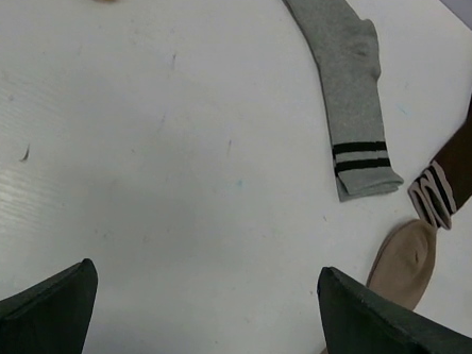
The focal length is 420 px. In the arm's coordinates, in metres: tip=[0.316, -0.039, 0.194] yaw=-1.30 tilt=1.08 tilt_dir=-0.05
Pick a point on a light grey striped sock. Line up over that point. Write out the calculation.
Light grey striped sock: pixel (343, 40)
Going straight down, the gripper lands at: (91, 271)
Gap right in the picture ≈ 0.242 m
Gap up in the picture ≈ 0.242 m
Picture right, in the arm's axes = (cos(yaw), sin(yaw)) = (cos(-1.30), sin(-1.30)) = (0.267, -0.964)
Picture up, in the arm's axes = (-sin(yaw), cos(yaw)) = (0.964, 0.267)
Move = gap right × picture right + gap up × picture up = 0.242 × (0.267, -0.964) + 0.242 × (0.964, 0.267) = (0.298, -0.169) m
New position = tip + move = (0.316, -0.039) + (0.298, -0.169) = (0.614, -0.208) m
Distance to move = √(0.298² + (-0.169)²) = 0.343 m
Lined up already (within 0.02 m)? 0.343 ≥ 0.02, so no
